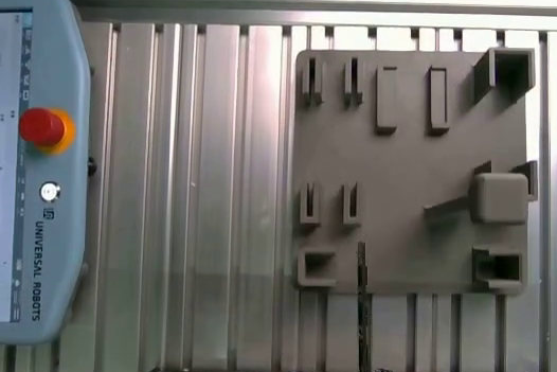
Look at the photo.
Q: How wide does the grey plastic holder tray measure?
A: around 20.1 centimeters
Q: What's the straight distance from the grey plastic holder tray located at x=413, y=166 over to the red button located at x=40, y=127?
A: around 30.0 centimeters
